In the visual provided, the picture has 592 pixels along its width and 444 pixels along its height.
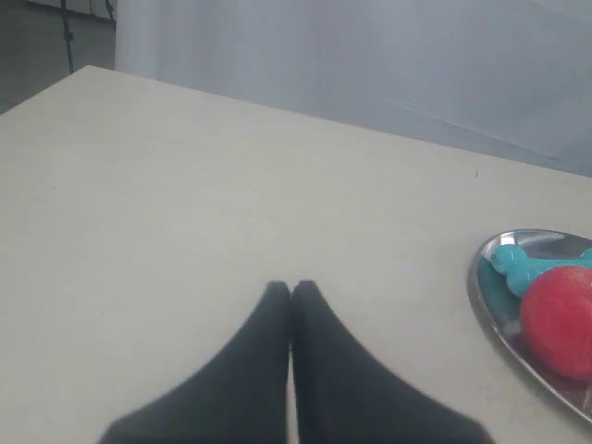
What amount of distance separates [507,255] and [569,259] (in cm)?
8.4

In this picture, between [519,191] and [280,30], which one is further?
[280,30]

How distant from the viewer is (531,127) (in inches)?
40.81

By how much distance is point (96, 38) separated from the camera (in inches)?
123.03

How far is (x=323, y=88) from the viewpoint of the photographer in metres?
1.04

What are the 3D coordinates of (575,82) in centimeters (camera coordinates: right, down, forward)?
(59.8, -25.2, 97.8)

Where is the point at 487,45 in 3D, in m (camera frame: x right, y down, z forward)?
(0.404, -0.326, 0.963)

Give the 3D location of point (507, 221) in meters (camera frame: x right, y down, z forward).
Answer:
(0.245, 0.023, 0.528)

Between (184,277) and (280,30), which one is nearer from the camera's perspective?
(184,277)

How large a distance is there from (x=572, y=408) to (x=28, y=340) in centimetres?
35.9

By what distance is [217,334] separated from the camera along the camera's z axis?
1.055ft

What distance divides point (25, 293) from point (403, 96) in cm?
89.2

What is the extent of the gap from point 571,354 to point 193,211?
1.063 ft

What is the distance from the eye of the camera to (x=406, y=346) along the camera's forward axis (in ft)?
1.12

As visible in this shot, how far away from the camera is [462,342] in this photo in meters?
0.36

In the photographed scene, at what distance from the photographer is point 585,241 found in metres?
0.48

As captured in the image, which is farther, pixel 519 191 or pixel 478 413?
pixel 519 191

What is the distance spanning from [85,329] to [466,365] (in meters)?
0.27

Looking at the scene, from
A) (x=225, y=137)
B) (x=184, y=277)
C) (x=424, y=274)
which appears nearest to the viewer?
(x=184, y=277)

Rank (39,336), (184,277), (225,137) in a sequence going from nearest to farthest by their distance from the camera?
(39,336) → (184,277) → (225,137)

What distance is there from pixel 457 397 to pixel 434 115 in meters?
0.84

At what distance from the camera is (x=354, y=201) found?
0.50 metres

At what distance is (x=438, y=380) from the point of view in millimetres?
322
